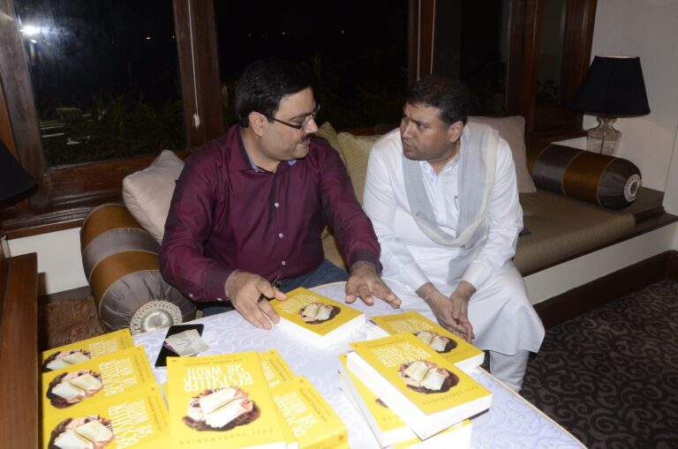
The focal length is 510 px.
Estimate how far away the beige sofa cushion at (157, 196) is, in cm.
179.5
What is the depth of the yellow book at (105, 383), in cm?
95.0
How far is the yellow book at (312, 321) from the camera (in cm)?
118.7
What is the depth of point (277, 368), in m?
1.01
